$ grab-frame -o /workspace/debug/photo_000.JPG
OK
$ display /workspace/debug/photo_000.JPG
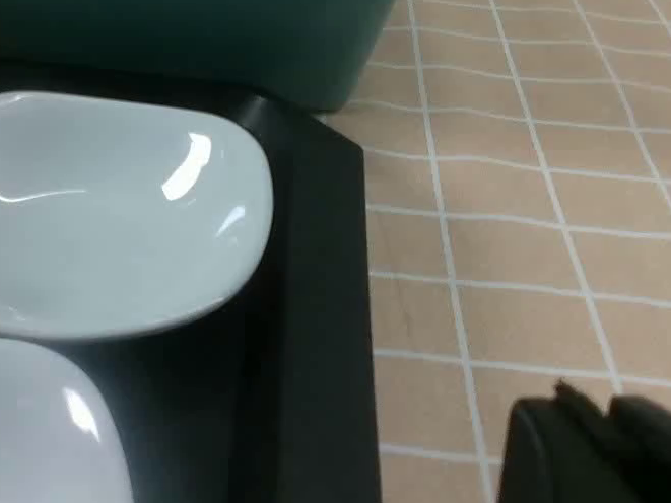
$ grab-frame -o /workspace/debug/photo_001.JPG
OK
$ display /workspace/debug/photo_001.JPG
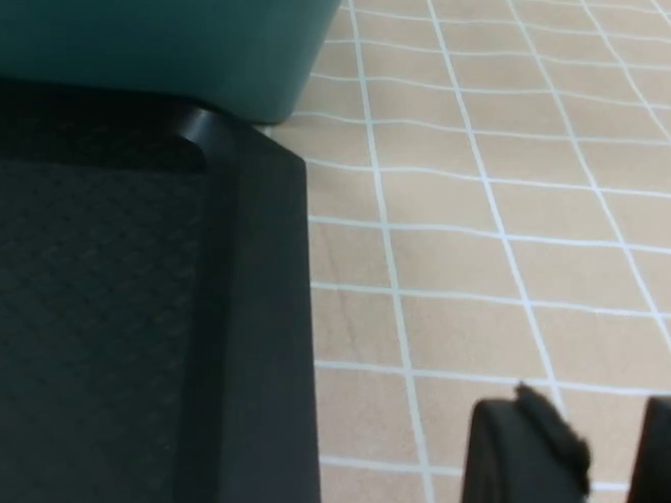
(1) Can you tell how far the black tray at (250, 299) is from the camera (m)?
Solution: 0.300
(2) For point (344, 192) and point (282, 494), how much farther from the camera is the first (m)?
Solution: 0.172
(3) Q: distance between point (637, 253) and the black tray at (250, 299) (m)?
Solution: 0.195
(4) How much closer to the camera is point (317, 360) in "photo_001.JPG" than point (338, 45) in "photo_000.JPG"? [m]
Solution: 0.074
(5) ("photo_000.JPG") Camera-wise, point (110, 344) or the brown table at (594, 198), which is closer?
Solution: point (110, 344)
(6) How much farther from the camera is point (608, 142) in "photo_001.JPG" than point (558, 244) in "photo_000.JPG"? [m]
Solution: 0.086
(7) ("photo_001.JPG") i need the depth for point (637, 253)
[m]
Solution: 0.414
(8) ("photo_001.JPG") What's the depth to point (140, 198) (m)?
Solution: 0.374
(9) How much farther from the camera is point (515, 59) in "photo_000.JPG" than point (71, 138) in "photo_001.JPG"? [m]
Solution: 0.122
